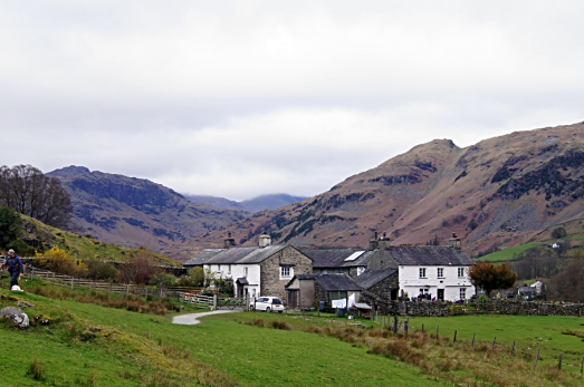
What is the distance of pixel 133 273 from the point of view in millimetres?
63445

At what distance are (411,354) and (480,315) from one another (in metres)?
40.7

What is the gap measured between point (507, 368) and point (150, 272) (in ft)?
155

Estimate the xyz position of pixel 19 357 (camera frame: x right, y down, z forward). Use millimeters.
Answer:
(-7723, 4677, 14939)

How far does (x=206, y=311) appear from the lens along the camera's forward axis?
46700 mm

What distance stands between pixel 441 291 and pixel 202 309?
42.5 meters

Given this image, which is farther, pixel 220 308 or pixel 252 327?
pixel 220 308

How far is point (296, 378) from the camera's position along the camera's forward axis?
66.4 ft

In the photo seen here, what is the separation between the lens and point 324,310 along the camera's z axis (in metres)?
61.8

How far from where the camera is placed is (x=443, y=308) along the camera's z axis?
6388 cm

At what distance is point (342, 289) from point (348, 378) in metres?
42.4

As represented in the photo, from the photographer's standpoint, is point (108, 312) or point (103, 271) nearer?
point (108, 312)

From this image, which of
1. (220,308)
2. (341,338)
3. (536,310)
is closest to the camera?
(341,338)

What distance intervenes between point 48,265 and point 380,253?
144 ft

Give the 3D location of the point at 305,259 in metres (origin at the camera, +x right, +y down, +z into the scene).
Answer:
(1.94, 9.53, 75.01)

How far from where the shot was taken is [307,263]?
7529cm

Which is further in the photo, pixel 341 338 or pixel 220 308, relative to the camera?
pixel 220 308

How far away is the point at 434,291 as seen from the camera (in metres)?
77.2

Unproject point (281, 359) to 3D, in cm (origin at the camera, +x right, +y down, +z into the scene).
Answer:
(-44, 741, 2307)

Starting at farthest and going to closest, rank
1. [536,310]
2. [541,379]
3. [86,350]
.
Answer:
[536,310]
[541,379]
[86,350]

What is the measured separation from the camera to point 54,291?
119 ft

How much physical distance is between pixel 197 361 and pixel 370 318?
125 ft

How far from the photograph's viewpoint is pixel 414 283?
249ft
